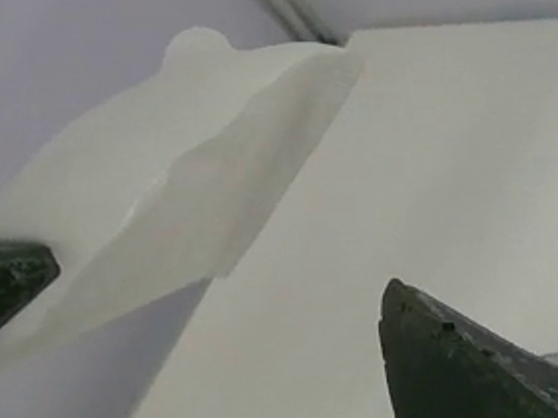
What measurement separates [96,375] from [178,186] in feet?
2.032

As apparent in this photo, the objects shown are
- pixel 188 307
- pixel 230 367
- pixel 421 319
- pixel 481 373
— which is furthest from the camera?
pixel 188 307

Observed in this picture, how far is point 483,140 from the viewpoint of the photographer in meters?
0.680

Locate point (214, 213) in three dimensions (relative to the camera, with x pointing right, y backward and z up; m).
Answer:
(-0.020, -0.233, -0.001)

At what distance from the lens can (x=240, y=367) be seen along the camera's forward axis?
27.03 inches

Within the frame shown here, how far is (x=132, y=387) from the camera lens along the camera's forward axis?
2.687 feet

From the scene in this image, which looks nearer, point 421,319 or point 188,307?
point 421,319

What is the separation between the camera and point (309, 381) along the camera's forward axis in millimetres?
637

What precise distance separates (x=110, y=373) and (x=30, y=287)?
609mm

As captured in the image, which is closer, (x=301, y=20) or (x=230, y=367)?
(x=230, y=367)

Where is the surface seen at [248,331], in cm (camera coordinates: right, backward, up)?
(-2.9, -70.6, -11.0)

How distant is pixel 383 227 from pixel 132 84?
0.285 m

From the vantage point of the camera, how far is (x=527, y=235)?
1.979 feet

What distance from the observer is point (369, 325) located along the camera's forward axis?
2.087ft

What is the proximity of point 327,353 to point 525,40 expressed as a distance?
32.8cm

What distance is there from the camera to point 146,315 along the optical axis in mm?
820

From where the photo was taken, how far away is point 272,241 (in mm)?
756

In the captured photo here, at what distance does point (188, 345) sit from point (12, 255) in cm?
53.9

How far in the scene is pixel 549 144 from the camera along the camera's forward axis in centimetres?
63.9

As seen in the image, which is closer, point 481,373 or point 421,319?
point 481,373

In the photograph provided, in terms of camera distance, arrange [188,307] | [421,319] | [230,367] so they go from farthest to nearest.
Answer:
[188,307], [230,367], [421,319]

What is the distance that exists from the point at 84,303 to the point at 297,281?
48.5 centimetres

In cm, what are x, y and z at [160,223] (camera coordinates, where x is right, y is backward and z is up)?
(-3.4, -22.3, -0.4)
